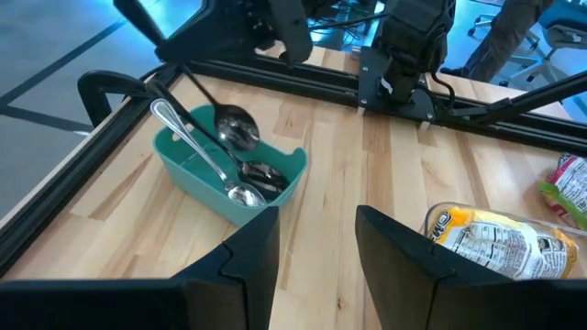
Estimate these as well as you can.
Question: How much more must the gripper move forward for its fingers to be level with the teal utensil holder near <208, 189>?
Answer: 0.164 meters

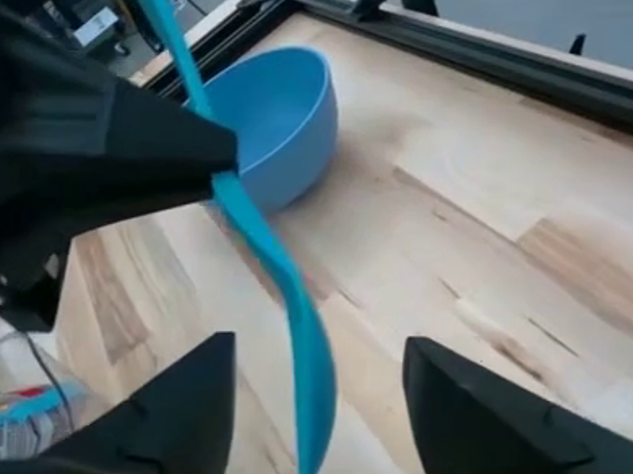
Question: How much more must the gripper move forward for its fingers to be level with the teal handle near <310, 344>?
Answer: 0.012 meters

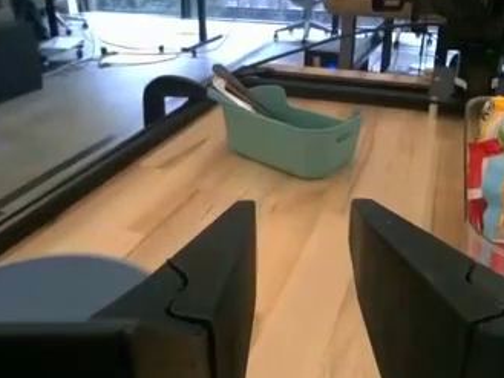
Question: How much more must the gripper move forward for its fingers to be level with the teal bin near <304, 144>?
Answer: 0.368 meters

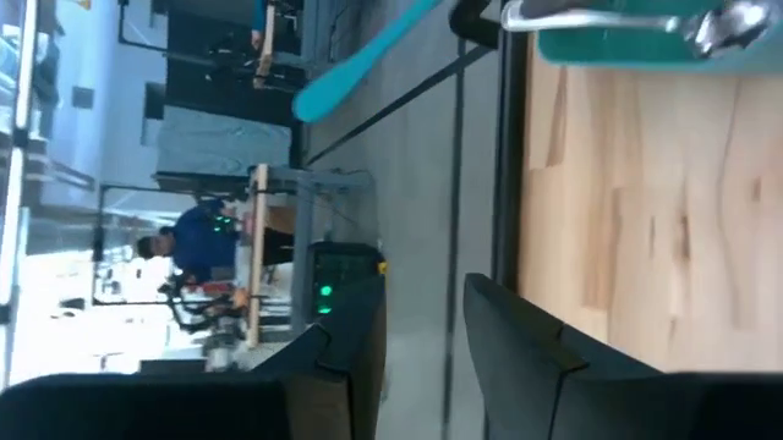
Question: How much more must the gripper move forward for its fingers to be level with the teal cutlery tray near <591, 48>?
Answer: 0.208 meters

